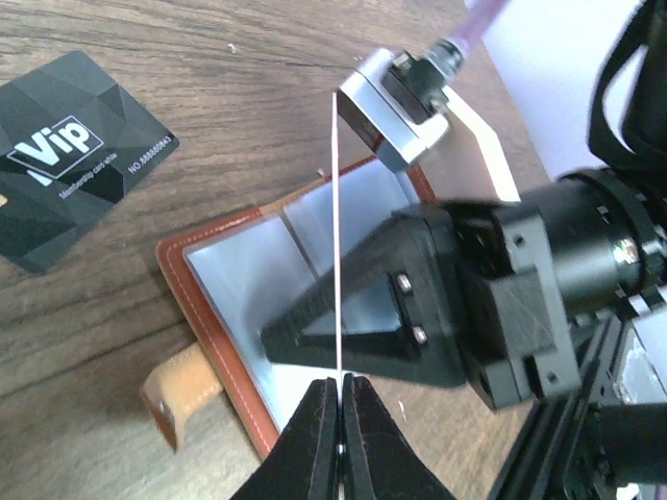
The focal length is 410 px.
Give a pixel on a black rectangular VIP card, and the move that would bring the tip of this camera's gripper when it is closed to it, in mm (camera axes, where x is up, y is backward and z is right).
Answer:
(74, 155), offset (72, -59, -101)

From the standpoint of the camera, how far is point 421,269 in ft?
0.472

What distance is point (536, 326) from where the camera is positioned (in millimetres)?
123

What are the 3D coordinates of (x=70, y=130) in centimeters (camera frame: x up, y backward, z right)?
(4.7, -15.6, -10.3)

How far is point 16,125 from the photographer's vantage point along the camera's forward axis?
0.472ft

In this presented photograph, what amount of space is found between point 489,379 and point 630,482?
320 millimetres

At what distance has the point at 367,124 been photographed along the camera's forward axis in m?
0.148

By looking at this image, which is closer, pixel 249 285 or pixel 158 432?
pixel 158 432

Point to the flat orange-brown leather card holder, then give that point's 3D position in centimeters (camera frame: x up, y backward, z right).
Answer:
(236, 282), at (-1.3, -17.6, -4.4)

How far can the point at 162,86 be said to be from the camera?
19.1cm

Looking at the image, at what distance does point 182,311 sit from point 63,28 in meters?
0.128

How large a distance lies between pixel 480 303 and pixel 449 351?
25 mm

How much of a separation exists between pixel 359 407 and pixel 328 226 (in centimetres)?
15.9

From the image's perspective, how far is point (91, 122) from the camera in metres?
0.162

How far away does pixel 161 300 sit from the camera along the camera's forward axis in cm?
15.8

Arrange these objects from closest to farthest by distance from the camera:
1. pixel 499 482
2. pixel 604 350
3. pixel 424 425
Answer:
pixel 424 425
pixel 499 482
pixel 604 350

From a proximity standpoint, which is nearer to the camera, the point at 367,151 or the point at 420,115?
the point at 420,115

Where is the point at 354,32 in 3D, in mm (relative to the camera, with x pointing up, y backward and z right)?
(181, -332, 14)

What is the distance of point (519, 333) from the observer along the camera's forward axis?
0.407 ft
